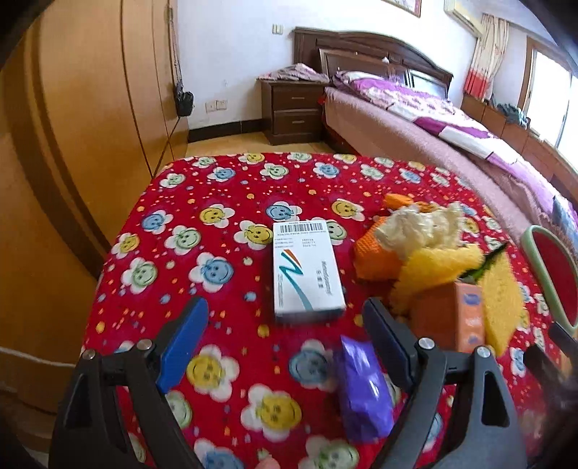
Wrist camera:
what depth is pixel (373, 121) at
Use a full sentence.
Pixel (373, 121) lies at roughly 100.7cm from the camera.
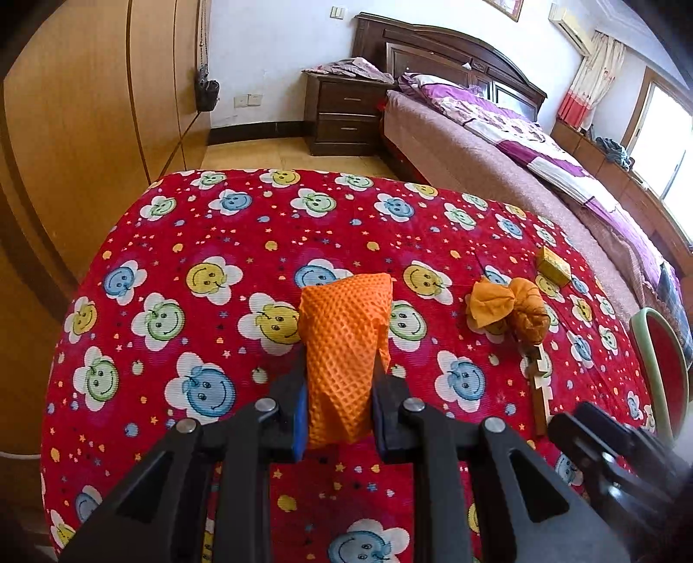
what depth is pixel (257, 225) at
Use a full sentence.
Pixel (257, 225) lies at roughly 19.5cm from the camera.
